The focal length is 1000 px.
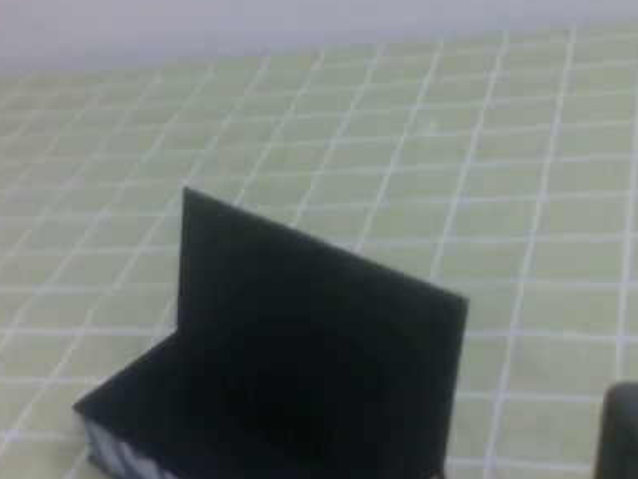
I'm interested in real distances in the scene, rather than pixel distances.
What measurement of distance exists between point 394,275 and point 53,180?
420mm

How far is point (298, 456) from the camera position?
401 mm

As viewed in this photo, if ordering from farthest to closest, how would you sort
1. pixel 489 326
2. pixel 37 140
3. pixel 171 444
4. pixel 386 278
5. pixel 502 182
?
pixel 37 140 > pixel 502 182 > pixel 489 326 > pixel 171 444 > pixel 386 278

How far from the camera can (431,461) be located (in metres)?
0.371

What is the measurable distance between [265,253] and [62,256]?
262mm

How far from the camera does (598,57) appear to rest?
0.686 meters

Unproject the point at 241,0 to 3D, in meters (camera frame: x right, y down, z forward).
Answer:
(-0.058, -0.180, 0.767)

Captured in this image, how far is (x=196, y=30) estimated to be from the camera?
2.601ft

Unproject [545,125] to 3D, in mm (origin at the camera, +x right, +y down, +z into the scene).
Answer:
(140, -70, 630)

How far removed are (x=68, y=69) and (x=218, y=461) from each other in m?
0.521

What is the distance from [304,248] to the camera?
1.298ft

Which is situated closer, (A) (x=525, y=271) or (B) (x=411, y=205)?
(A) (x=525, y=271)

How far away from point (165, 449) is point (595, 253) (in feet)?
0.778

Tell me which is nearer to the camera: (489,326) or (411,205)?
(489,326)

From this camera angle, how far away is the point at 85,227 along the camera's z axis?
65.9 centimetres

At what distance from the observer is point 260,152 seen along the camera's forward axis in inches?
27.06

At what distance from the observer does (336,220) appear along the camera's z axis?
0.595m

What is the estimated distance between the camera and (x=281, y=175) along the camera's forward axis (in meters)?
0.655

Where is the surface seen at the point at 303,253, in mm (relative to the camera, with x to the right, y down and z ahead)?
(-6, 6, 397)

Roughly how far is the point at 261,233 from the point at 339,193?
0.691ft

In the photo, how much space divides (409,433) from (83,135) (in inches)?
18.90

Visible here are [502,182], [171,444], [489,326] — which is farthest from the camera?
[502,182]
